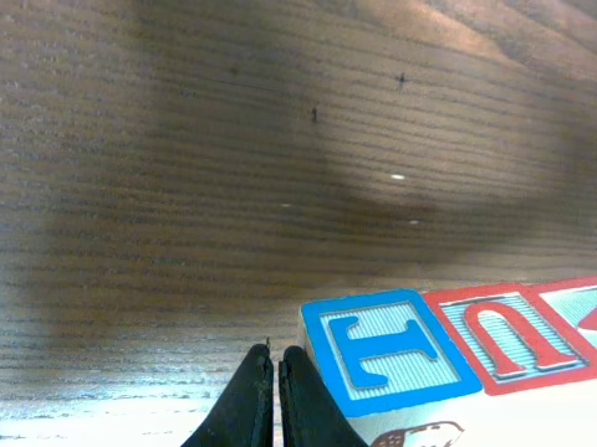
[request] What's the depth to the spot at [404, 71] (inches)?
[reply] 5.9 inches
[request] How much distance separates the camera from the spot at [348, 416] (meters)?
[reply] 0.073 meters
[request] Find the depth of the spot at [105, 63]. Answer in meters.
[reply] 0.110 meters
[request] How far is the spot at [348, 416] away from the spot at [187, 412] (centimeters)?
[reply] 6.8 centimeters
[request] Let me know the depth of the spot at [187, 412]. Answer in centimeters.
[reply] 12.1 centimeters
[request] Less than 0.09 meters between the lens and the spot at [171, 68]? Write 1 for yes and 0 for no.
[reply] 0
